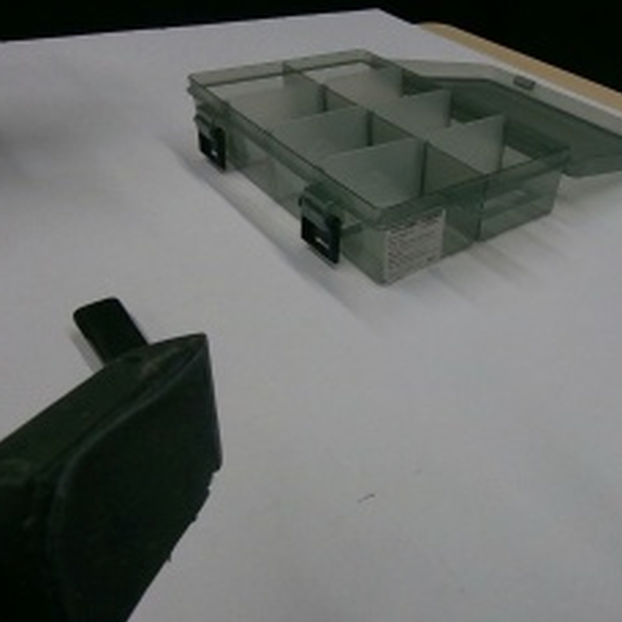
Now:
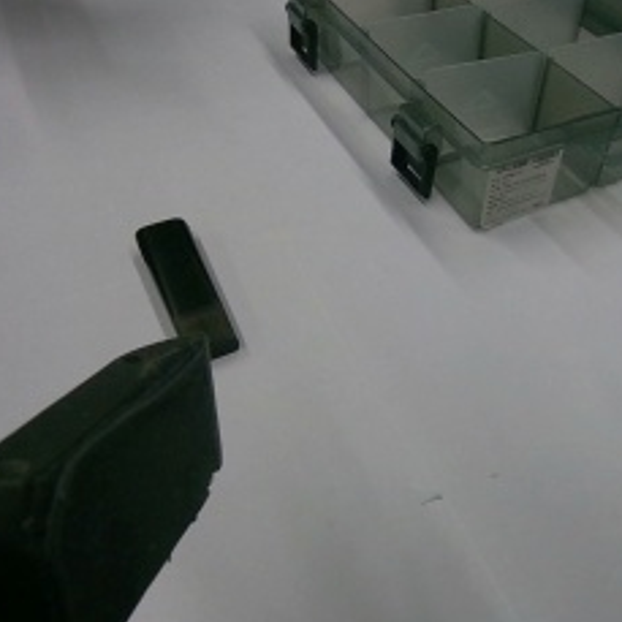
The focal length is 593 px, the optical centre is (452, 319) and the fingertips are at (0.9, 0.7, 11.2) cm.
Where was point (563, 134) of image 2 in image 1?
[443, 197]
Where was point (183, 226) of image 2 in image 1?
[117, 304]
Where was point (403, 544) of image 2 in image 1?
[345, 536]
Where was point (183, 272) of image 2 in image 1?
[122, 341]
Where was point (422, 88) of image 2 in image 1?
[322, 171]
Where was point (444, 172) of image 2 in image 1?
[348, 241]
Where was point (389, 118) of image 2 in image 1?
[296, 200]
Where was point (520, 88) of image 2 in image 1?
[405, 167]
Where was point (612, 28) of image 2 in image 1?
[475, 116]
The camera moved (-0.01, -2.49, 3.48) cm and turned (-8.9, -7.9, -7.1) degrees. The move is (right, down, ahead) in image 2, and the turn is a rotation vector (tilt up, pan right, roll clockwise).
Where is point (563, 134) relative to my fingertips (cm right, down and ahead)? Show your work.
In image 1: (443, 197)
Lens distortion: small
Without the rotation = (443, 197) rotated by (8.9, 7.9, 7.1) degrees = (549, 100)
Shift in y = 100 - 134 = -34 px
Pixels from centre = 100 - 319 = -219 px
Depth = (focal length * move down - pixels from centre * move ahead) / shift = (593 * (-2.49) - (-219) * 3.48) / (-34) = (-1476.57 - (-762.12)) / (-34) = -714.45 / (-34) = 21.0 cm
Right of the camera = (x - centre x) * depth / focal length = (563 - 452) * 21.0 / 593 = 3.9 cm
Down from the camera = (y - centre y) * depth / focal length = (134 - 319) * 21.0 / 593 = -6.6 cm
Offset = (right, down, depth) - fingertips = (3.9, -6.6, 21.0) - (0.9, 0.7, 11.2) = (3.0, -7.3, 9.8) cm
Is that point where the fingertips would close? no
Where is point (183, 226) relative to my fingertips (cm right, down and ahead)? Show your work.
In image 1: (117, 304)
Lens distortion: small
Without the rotation = (117, 304) rotated by (8.9, 7.9, 7.1) degrees = (222, 180)
Shift in y = 180 - 226 = -46 px
Pixels from centre = 180 - 319 = -139 px
Depth = (focal length * move down - pixels from centre * move ahead) / shift = (593 * (-2.49) - (-139) * 3.48) / (-46) = (-1476.57 - (-483.72)) / (-46) = -992.85 / (-46) = 21.6 cm
Right of the camera = (x - centre x) * depth / focal length = (183 - 452) * 21.6 / 593 = -9.8 cm
Down from the camera = (y - centre y) * depth / focal length = (226 - 319) * 21.6 / 593 = -3.4 cm
Offset = (right, down, depth) - fingertips = (-9.8, -3.4, 21.6) - (0.9, 0.7, 11.2) = (-10.7, -4.1, 10.4) cm
Is that point where the fingertips would close? no
